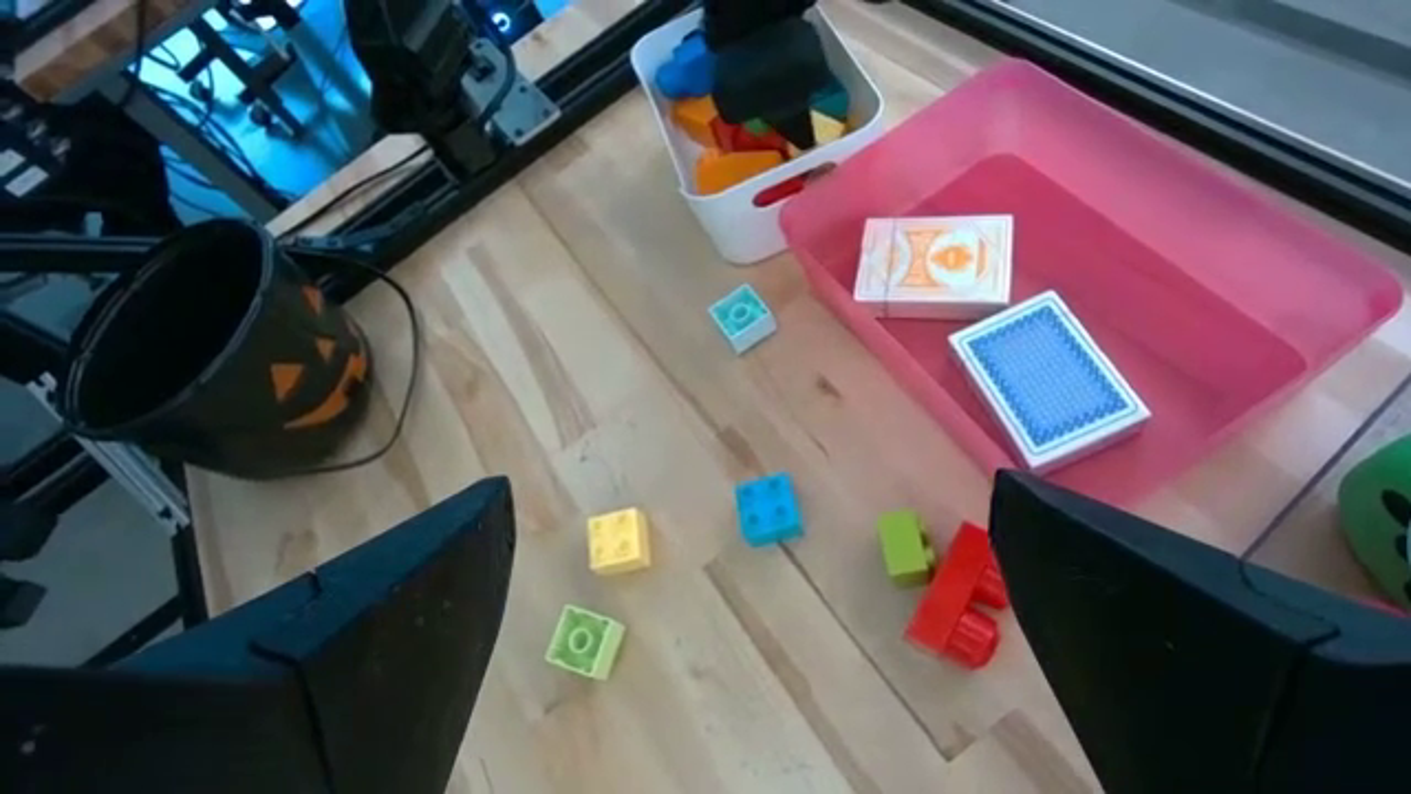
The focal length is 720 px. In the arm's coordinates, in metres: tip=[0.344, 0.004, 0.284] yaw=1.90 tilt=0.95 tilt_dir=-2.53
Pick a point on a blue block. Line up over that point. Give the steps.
Blue block: pixel (770, 508)
Spot straight below the gripper: (950, 719)
Error right in the picture ≈ -0.078 m
Error up in the picture ≈ 0.110 m
Picture right, in the arm's axes = (cos(yaw), sin(yaw)) = (cos(1.90), sin(1.90)) = (-0.323, 0.946)
Picture up, in the arm's axes = (-sin(yaw), cos(yaw)) = (-0.946, -0.323)
Move = error right * picture right + error up * picture up = -0.078 * (-0.323, 0.946) + 0.110 * (-0.946, -0.323) = (-0.079, -0.109) m
Target = tip + move = (0.344, 0.004) + (-0.079, -0.109) = (0.265, -0.105) m
Distance to move = sqrt((-0.079)^2 + (-0.109)^2) = 0.135 m
Lined up before moving (within 0.02 m)? 0.135 >= 0.02, so no
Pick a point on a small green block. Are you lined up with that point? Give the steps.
Small green block: pixel (902, 543)
Spot straight below the gripper: (950, 719)
Error right in the picture ≈ -0.008 m
Error up in the picture ≈ 0.079 m
Picture right, in the arm's axes = (cos(yaw), sin(yaw)) = (cos(1.90), sin(1.90)) = (-0.323, 0.946)
Picture up, in the arm's axes = (-sin(yaw), cos(yaw)) = (-0.946, -0.323)
Move = error right * picture right + error up * picture up = -0.008 * (-0.323, 0.946) + 0.079 * (-0.946, -0.323) = (-0.072, -0.033) m
Target = tip + move = (0.344, 0.004) + (-0.072, -0.033) = (0.272, -0.029) m
Distance to move = sqrt((-0.072)^2 + (-0.033)^2) = 0.079 m
Lined up (within 0.02 m)? 0.079 >= 0.02, so no
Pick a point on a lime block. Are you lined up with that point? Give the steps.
Lime block: pixel (585, 642)
Spot straight below the gripper: (950, 719)
Error right in the picture ≈ -0.191 m
Error up in the picture ≈ 0.045 m
Picture right, in the arm's axes = (cos(yaw), sin(yaw)) = (cos(1.90), sin(1.90)) = (-0.323, 0.946)
Picture up, in the arm's axes = (-sin(yaw), cos(yaw)) = (-0.946, -0.323)
Move = error right * picture right + error up * picture up = -0.191 * (-0.323, 0.946) + 0.045 * (-0.946, -0.323) = (0.019, -0.195) m
Target = tip + move = (0.344, 0.004) + (0.019, -0.195) = (0.363, -0.191) m
Distance to move = sqrt(0.019^2 + (-0.195)^2) = 0.196 m
Lined up (within 0.02 m)? 0.196 >= 0.02, so no
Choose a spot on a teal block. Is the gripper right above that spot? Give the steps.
Teal block: pixel (744, 320)
Spot straight below the gripper: (950, 719)
Error right in the picture ≈ -0.087 m
Error up in the picture ≈ 0.239 m
Picture right, in the arm's axes = (cos(yaw), sin(yaw)) = (cos(1.90), sin(1.90)) = (-0.323, 0.946)
Picture up, in the arm's axes = (-sin(yaw), cos(yaw)) = (-0.946, -0.323)
Move = error right * picture right + error up * picture up = -0.087 * (-0.323, 0.946) + 0.239 * (-0.946, -0.323) = (-0.198, -0.159) m
Target = tip + move = (0.344, 0.004) + (-0.198, -0.159) = (0.146, -0.155) m
Distance to move = sqrt((-0.198)^2 + (-0.159)^2) = 0.254 m
Lined up (within 0.02 m)? 0.254 >= 0.02, so no
